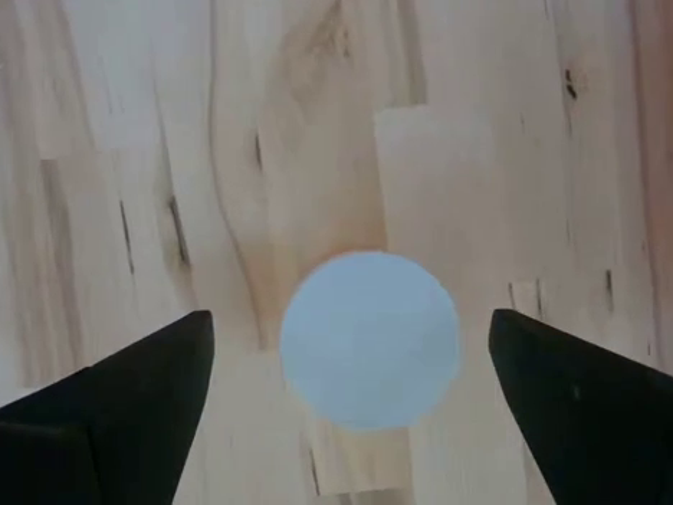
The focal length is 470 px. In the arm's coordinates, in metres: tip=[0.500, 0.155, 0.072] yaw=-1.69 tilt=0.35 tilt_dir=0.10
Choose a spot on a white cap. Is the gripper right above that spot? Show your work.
White cap: pixel (368, 340)
Where the gripper would land: (357, 329)
Offset right in the image ≈ 0.003 m
Offset up in the image ≈ -0.003 m
Image right, in the arm's axes = (cos(yaw), sin(yaw)) = (cos(-1.69), sin(-1.69)) = (-0.119, -0.993)
Image up, in the arm's axes = (-sin(yaw), cos(yaw)) = (0.993, -0.119)
Move = offset right × image right + offset up × image up = 0.003 × (-0.119, -0.993) + (-0.003) × (0.993, -0.119) = (-0.003, -0.003) m
Target = tip + move = (0.500, 0.155) + (-0.003, -0.003) = (0.497, 0.152) m
Length of the move = √((-0.003)² + (-0.003)²) = 0.004 m
Lined up (within 0.02 m)? 0.004 < 0.02, so yes
